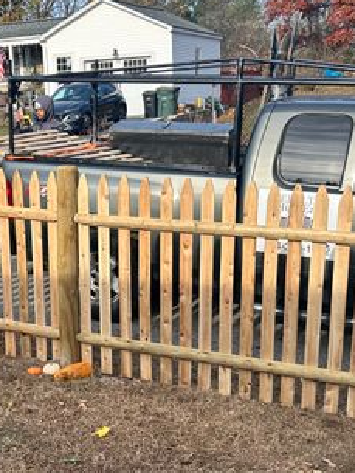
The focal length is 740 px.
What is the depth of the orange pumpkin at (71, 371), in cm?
485.2
